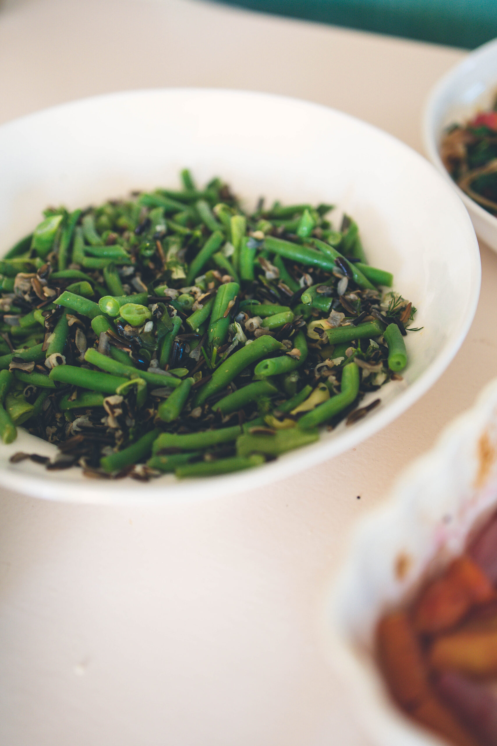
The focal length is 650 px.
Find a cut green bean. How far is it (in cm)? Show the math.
Position in the image: (218, 466)
Opposite edges: (174, 472), (264, 459)
Size in pixels = √((264 − 174)² + (472 − 459)²) = 91 px
Real size ≈ 3.6 cm
Depth = focal length × real size / size in pixels = 650 × 3.6 / 91 = 25.7 cm
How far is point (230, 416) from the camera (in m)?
0.290
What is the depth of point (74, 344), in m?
0.322
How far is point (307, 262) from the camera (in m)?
0.350
